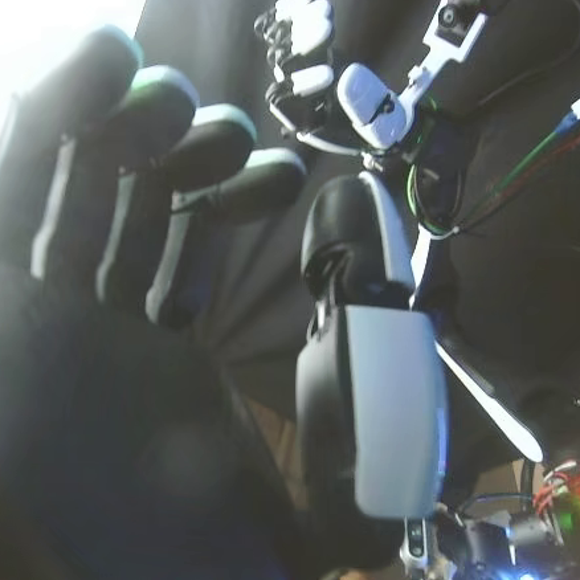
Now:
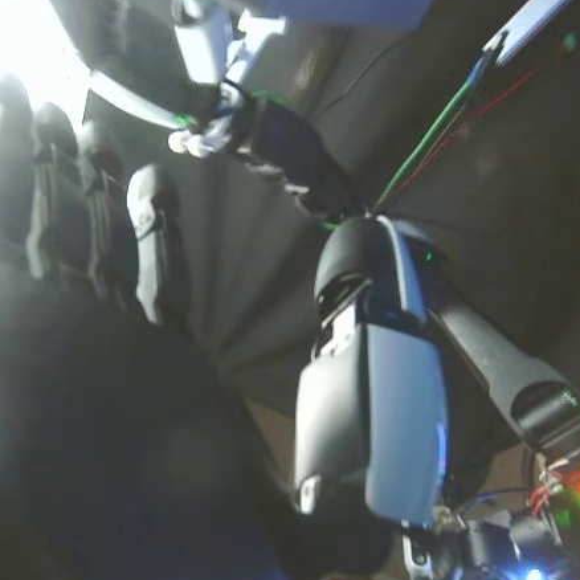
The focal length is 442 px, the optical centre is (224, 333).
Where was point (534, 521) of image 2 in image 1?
[535, 521]
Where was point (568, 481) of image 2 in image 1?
[573, 484]
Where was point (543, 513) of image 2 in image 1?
[546, 513]
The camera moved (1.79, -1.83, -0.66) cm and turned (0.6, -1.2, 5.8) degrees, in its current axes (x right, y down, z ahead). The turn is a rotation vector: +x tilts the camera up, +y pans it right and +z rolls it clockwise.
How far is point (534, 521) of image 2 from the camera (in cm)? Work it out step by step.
In image 1: (535, 521)
Lens distortion: too large to triangulate
Depth by eye ≈ 28.2 cm
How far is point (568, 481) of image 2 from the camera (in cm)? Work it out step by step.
In image 1: (573, 484)
Lens distortion: too large to triangulate
Depth by eye ≈ 27.0 cm
